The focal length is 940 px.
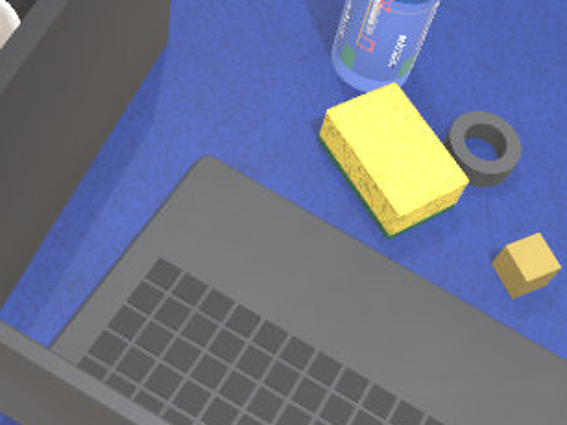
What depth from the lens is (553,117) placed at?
0.703 metres

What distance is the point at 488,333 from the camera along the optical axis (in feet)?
1.939

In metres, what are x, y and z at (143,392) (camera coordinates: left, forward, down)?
(0.079, 0.541, 0.102)

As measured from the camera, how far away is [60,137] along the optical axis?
0.543 meters

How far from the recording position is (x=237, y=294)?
0.580 m

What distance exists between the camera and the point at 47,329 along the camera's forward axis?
565mm

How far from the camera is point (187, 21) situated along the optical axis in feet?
2.283

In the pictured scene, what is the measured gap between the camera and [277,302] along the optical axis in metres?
0.581

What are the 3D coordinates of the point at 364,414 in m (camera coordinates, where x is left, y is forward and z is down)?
(-0.048, 0.552, 0.119)

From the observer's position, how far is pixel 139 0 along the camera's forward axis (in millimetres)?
581

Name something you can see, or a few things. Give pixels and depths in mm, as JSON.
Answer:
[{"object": "sponge", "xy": [392, 159], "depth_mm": 617}, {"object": "block", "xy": [525, 265], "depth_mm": 601}, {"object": "laptop", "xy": [307, 411], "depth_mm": 550}]
